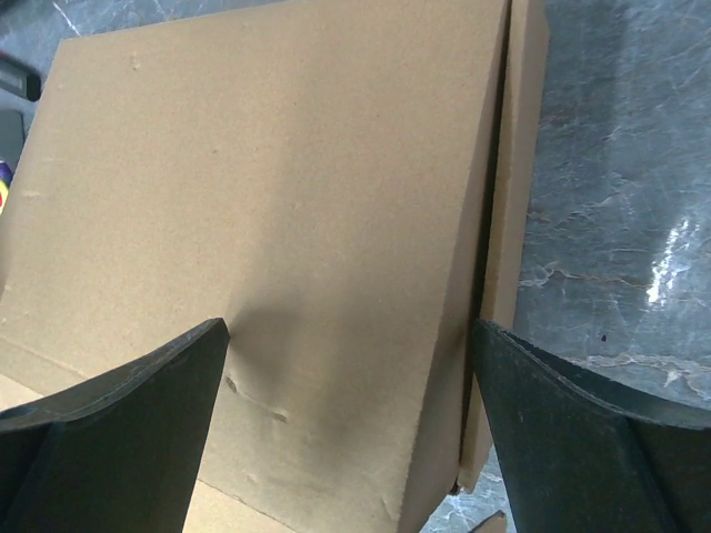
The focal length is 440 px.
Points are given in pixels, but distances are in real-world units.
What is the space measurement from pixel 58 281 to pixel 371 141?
0.545 ft

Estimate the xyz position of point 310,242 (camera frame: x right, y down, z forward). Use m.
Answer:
(-0.014, -0.008, 0.147)

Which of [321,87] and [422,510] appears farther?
[321,87]

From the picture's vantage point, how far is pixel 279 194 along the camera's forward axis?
0.155 metres

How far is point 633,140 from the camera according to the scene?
0.557 feet

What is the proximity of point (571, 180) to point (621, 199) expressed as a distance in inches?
0.81

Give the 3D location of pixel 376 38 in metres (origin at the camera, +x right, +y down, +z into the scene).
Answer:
(0.008, -0.078, 0.146)

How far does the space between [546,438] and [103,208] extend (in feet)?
0.651

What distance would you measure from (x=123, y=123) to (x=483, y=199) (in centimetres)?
16.9

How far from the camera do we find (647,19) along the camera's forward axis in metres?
0.161

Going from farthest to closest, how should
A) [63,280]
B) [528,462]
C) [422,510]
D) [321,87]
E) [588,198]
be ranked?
[63,280]
[588,198]
[321,87]
[422,510]
[528,462]

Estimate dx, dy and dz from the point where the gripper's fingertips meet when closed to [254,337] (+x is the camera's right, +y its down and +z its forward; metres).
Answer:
(-0.032, 0.003, 0.000)

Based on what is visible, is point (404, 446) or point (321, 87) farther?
point (321, 87)

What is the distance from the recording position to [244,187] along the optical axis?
0.532ft

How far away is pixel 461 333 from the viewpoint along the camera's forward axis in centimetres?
13.4

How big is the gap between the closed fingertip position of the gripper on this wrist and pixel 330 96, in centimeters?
8.1

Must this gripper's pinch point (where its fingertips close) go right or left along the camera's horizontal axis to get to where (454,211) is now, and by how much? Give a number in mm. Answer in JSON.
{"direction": "right", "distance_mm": 32}

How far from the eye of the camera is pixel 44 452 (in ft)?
0.204

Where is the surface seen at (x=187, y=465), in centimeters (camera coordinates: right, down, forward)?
(-4.4, 5.2, 11.3)

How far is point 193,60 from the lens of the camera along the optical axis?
0.187 meters

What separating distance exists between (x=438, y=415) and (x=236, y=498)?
7.2 cm

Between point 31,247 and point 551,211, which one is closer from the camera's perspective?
point 551,211

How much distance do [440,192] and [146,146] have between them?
137mm

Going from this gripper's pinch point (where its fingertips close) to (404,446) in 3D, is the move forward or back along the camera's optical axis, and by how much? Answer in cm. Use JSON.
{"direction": "back", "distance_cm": 2.9}

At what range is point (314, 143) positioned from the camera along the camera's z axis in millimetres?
151

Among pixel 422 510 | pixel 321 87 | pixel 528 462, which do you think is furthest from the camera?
pixel 321 87

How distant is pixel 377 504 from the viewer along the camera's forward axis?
0.393 feet
